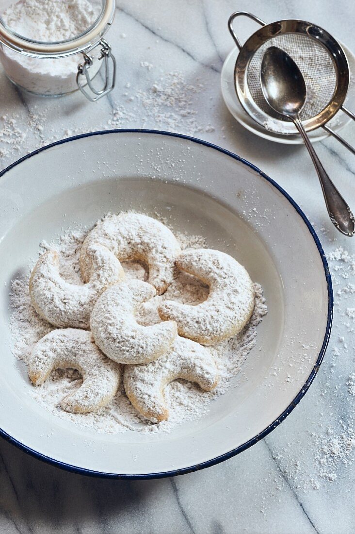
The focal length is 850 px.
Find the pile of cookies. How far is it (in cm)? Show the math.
Position in the image: (116, 325)
Opposite edges: (35, 346), (250, 283)
Size in pixels = √((250 − 35)² + (346 − 283)²) = 224 px
Physical size ≈ 14.1 cm
Depth = focal length × physical size / size in pixels = 850 × 14.1 / 224 = 53.5 cm
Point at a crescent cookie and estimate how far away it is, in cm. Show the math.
Position in the image: (136, 245)
Opposite edges: (89, 232), (176, 256)
Size in pixels = √((176 − 89)² + (256 − 232)²) = 90 px
Physical size ≈ 5.9 cm
Depth = focal length × physical size / size in pixels = 850 × 5.9 / 90 = 55.7 cm
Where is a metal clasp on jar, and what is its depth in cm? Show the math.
Position in the image: (106, 73)
Opposite edges: (90, 101), (104, 39)
Size in pixels = √((104 − 90)² + (101 − 39)²) = 64 px
Physical size ≈ 4.5 cm
Depth = focal length × physical size / size in pixels = 850 × 4.5 / 64 = 59.8 cm
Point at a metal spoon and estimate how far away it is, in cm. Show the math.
Position in the image: (290, 106)
Opposite edges: (268, 48), (349, 235)
Size in pixels = √((349 − 268)² + (235 − 48)²) = 204 px
Physical size ≈ 14.5 cm
Depth = focal length × physical size / size in pixels = 850 × 14.5 / 204 = 60.4 cm
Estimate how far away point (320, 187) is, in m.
0.606
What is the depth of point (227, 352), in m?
0.547
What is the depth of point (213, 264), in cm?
54.6
